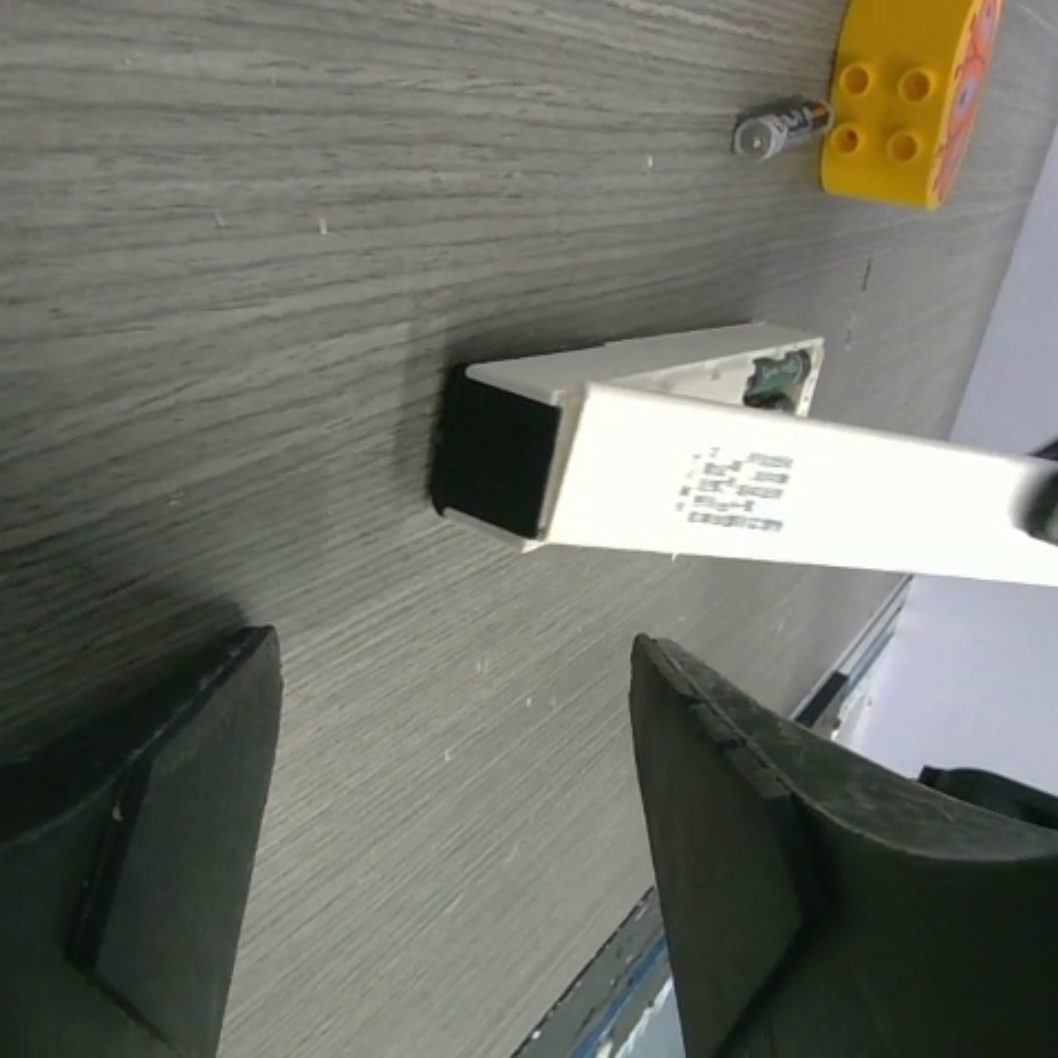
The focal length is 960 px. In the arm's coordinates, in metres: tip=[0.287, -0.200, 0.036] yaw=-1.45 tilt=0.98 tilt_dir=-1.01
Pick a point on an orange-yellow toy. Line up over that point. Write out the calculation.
Orange-yellow toy: at (918, 42)
Where the gripper would land: (329, 595)
Error right in the picture ≈ 0.203 m
Error up in the picture ≈ 0.079 m
Picture right, in the arm's axes = (cos(yaw), sin(yaw)) = (cos(-1.45), sin(-1.45)) = (0.121, -0.993)
Picture up, in the arm's axes = (-sin(yaw), cos(yaw)) = (0.993, 0.121)
Move = error right × picture right + error up × picture up = 0.203 × (0.121, -0.993) + 0.079 × (0.993, 0.121) = (0.103, -0.192) m
Target = tip + move = (0.287, -0.200) + (0.103, -0.192) = (0.390, -0.392) m
Length of the move = √(0.103² + (-0.192)²) = 0.218 m
Already lined up (within 0.02 m)? 0.218 ≥ 0.02, so no
